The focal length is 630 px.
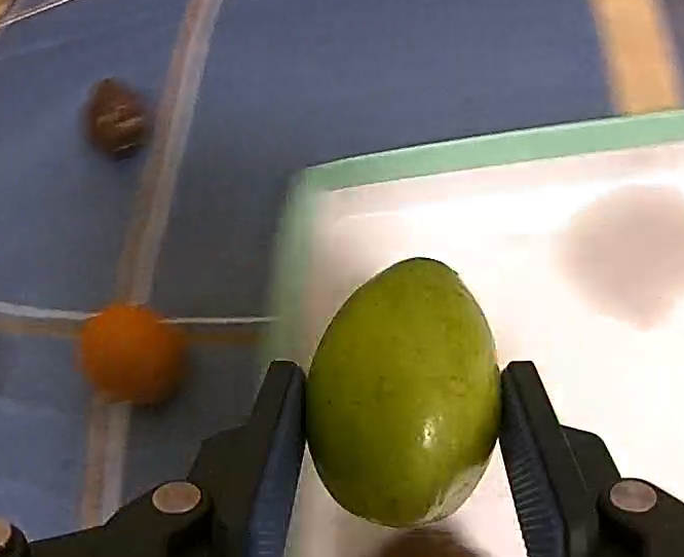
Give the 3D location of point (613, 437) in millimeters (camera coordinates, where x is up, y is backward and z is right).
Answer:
(-48, -167, 78)

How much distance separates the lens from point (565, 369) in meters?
0.18

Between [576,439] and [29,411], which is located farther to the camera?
[29,411]

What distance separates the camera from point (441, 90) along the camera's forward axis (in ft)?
0.77

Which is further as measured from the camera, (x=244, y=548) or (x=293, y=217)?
(x=293, y=217)

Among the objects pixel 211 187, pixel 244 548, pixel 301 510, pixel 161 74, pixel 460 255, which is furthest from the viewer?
pixel 161 74

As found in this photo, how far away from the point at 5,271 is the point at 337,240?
17.1 cm

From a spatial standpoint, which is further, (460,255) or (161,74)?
(161,74)

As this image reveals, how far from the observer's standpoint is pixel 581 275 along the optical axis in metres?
0.19

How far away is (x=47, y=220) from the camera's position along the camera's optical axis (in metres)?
0.28

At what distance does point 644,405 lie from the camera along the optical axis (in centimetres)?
16.8

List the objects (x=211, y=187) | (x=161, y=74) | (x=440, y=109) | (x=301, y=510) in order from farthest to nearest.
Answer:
(x=161, y=74) > (x=211, y=187) > (x=440, y=109) > (x=301, y=510)

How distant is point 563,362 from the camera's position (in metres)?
0.18

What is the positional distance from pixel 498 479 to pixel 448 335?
0.282ft

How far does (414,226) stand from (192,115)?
124 millimetres

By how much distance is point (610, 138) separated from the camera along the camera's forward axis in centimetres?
18.4

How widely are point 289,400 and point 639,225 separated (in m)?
0.14

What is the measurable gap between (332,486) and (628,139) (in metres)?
0.14

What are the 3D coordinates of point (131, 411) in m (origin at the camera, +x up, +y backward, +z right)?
(-0.050, -0.222, -0.078)

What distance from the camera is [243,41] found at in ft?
0.93

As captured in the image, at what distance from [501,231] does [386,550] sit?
0.11m

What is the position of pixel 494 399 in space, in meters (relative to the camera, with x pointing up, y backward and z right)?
(-0.022, -0.108, 0.027)

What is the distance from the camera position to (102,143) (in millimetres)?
265
